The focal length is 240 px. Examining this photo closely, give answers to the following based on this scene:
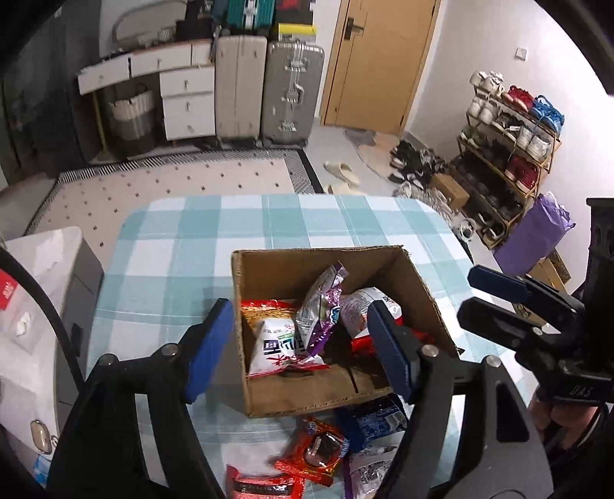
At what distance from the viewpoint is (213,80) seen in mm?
1322

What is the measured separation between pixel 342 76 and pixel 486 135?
1.57 m

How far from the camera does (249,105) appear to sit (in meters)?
1.52

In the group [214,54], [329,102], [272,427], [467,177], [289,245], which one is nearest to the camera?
[272,427]

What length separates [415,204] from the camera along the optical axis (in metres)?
0.64

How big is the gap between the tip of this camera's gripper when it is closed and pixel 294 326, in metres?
0.16

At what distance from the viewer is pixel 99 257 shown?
37.00 inches

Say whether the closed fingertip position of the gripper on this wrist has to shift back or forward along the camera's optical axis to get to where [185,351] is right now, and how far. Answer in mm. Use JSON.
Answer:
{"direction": "back", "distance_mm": 49}

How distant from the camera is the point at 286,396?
0.780 feet

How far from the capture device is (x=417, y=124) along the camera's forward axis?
2520 mm

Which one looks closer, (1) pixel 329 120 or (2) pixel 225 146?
(2) pixel 225 146

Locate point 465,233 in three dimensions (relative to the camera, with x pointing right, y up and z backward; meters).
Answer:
(1.214, 0.064, -1.442)

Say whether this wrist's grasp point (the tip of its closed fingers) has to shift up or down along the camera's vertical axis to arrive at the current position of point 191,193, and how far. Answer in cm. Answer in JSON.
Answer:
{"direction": "up", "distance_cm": 33.5}

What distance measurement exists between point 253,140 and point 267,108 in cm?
31.8

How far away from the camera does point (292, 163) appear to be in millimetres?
1680

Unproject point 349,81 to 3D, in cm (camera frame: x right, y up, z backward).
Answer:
(52.3, 174.3, -209.0)

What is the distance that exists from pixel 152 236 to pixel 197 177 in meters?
1.18

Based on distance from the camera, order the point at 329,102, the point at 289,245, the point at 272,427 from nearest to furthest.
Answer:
the point at 272,427 < the point at 289,245 < the point at 329,102

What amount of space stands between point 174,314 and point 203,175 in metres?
1.36

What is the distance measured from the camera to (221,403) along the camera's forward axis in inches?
9.47

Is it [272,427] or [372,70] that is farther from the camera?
[372,70]

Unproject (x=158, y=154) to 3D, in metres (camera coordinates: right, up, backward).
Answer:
(-1.193, 0.732, -1.609)

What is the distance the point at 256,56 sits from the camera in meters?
1.22

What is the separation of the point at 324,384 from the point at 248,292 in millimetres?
162

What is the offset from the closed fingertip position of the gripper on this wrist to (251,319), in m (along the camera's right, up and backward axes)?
(-0.063, -0.063, -0.152)

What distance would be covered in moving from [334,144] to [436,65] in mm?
1837
